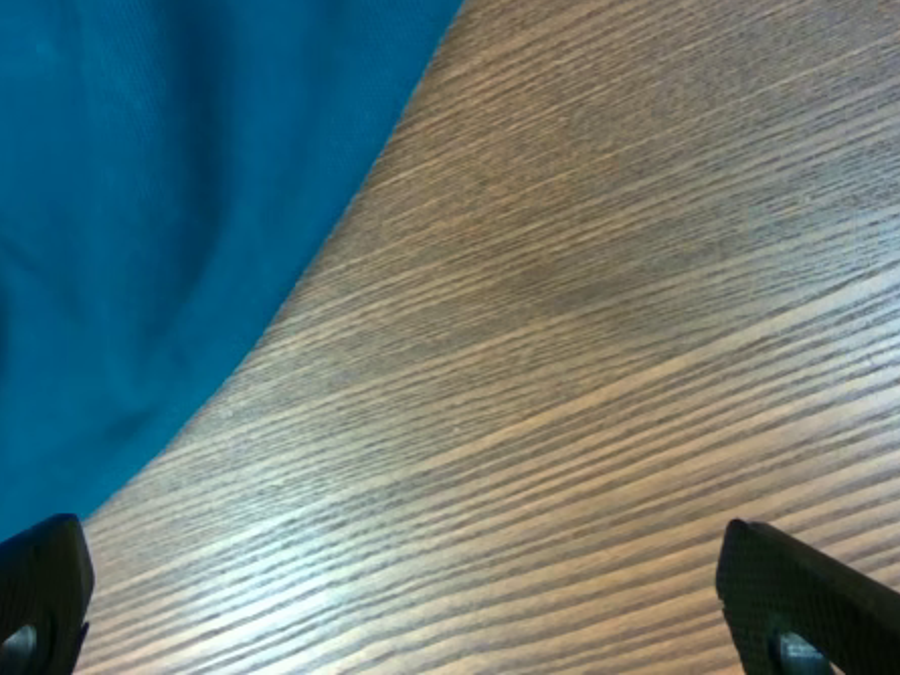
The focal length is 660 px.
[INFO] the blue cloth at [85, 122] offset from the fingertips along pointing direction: 10 centimetres
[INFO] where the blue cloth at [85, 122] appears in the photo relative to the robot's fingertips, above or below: Above
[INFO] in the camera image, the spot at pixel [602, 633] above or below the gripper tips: Below
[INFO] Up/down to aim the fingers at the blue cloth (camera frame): Up
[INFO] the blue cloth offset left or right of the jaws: Left by 9 centimetres
